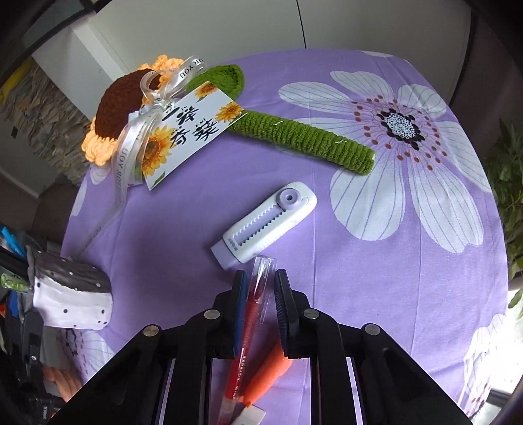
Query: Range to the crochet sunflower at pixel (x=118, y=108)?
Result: 18 centimeters.
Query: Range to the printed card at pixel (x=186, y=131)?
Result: 16 centimeters.
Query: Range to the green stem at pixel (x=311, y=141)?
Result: 14 centimeters.
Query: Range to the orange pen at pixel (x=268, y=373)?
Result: 10 centimeters.
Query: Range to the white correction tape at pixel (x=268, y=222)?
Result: 13 centimeters.
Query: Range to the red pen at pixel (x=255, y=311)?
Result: 12 centimeters.
